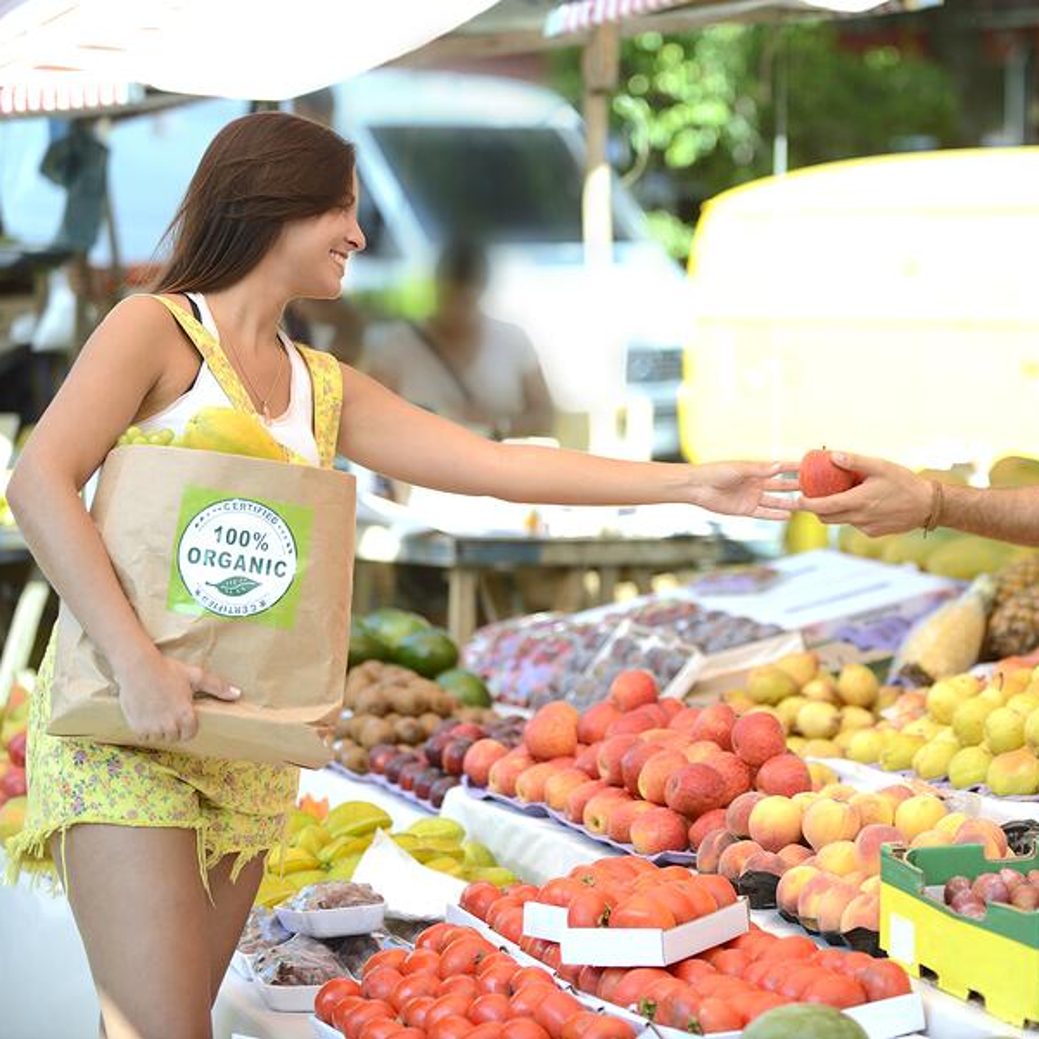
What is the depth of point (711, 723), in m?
3.693
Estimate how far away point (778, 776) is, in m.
3.441
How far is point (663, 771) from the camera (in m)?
3.525
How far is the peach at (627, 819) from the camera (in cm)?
351.4
